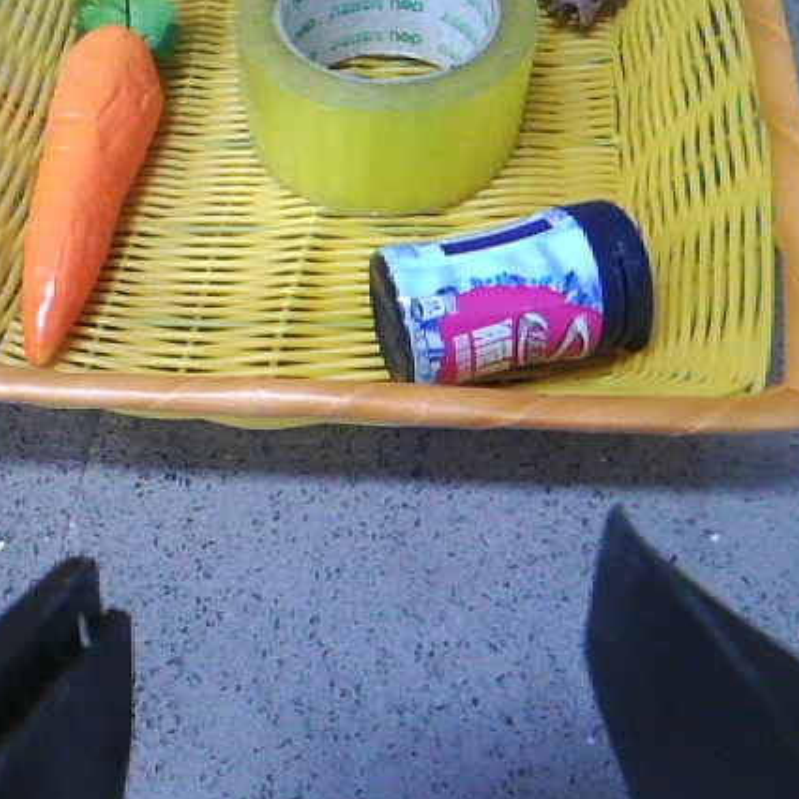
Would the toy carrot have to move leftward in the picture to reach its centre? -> no
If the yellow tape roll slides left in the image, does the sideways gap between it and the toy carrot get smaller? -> yes
